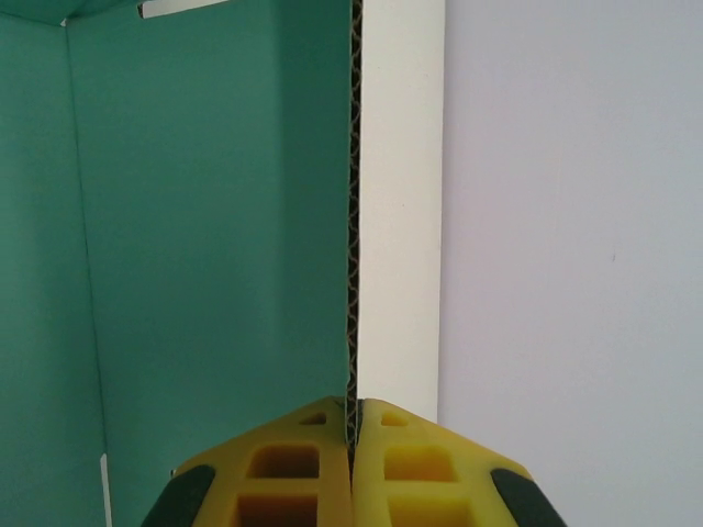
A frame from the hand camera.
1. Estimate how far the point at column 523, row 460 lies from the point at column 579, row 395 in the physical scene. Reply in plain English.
Straight line: 0.113 meters.
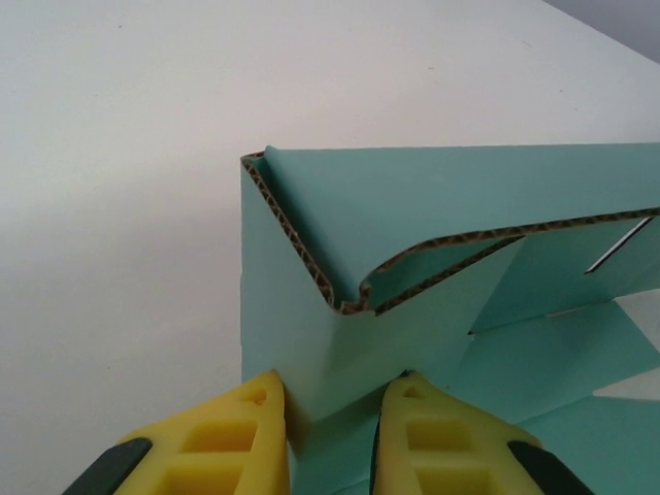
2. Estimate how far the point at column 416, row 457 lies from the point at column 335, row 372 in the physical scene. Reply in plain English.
Straight line: 0.019 meters.
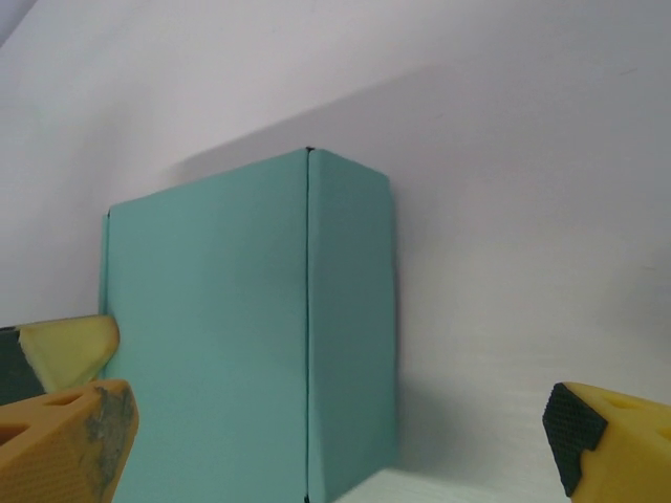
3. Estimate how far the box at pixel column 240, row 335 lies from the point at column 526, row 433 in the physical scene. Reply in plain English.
Straight line: 0.096 meters.
